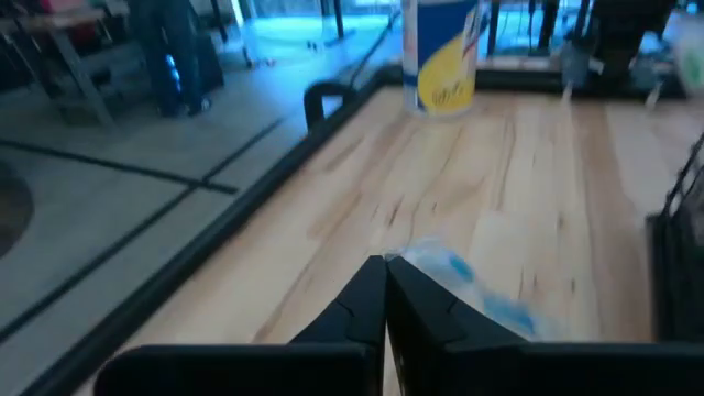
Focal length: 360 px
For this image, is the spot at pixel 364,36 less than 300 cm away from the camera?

no

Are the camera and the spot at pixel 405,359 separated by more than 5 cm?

yes

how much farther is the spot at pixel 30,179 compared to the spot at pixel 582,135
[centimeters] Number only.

190.0

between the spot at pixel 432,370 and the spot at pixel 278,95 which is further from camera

spot at pixel 278,95

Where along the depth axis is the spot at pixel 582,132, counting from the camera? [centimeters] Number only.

46.0

